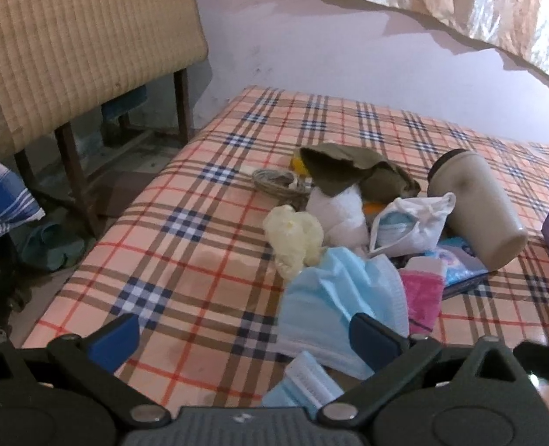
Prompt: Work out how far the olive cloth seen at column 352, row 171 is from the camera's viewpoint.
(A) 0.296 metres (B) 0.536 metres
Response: A

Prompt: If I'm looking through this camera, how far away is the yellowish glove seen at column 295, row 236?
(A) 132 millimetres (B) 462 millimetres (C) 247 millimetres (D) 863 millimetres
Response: C

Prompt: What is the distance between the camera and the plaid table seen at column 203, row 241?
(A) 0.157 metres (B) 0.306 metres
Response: B

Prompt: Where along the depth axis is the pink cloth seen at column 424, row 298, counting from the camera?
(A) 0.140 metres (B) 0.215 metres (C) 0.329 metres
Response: B

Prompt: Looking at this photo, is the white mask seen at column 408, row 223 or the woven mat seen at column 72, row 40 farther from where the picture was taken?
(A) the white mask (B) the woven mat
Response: B

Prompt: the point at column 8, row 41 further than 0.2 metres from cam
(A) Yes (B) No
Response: A

